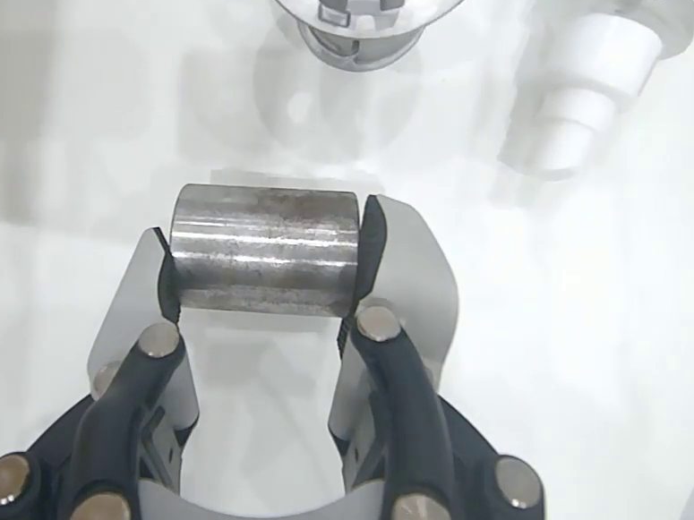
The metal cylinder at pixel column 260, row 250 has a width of 3 cm.
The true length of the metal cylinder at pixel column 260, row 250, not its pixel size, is 5 cm.
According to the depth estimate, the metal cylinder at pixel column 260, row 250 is 11 cm from the camera.
